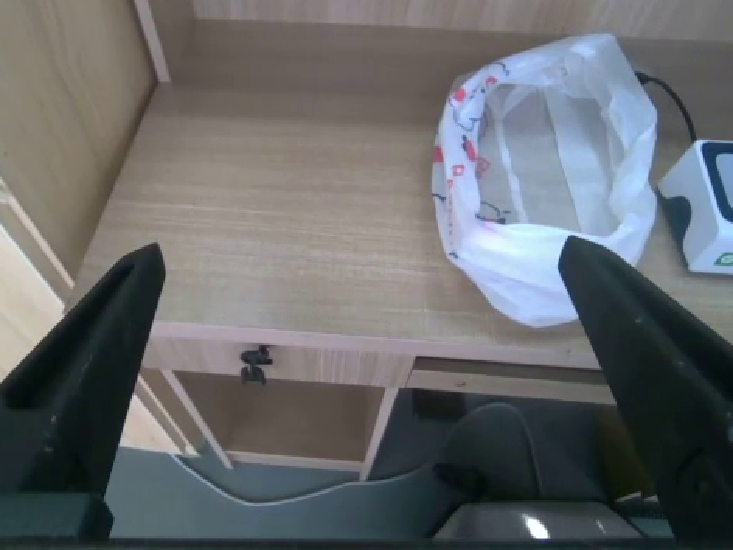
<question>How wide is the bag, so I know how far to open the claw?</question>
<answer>around 20.5 centimetres</answer>
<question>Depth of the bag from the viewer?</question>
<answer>around 53.6 centimetres</answer>
